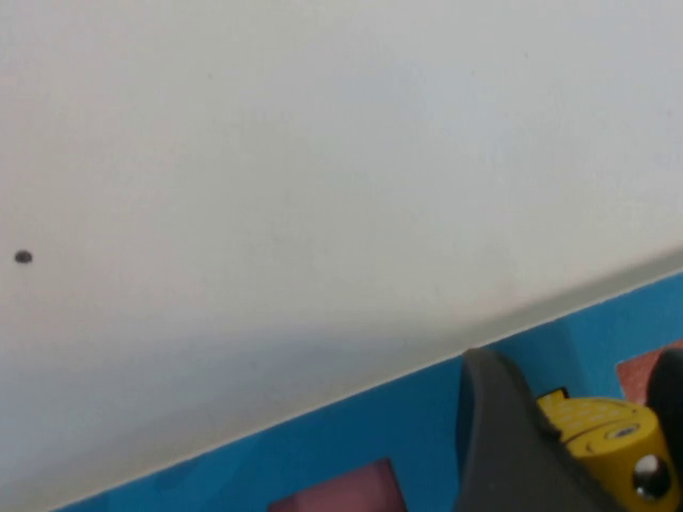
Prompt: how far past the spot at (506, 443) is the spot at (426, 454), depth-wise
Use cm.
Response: around 4.8 centimetres

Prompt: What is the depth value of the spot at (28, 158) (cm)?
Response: around 14.5 centimetres

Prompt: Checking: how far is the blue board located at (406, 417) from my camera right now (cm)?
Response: around 12.8 centimetres

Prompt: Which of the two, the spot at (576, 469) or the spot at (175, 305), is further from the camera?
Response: the spot at (175, 305)

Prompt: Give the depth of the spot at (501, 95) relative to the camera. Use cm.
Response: around 16.2 centimetres

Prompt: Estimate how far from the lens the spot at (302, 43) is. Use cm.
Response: around 15.8 centimetres

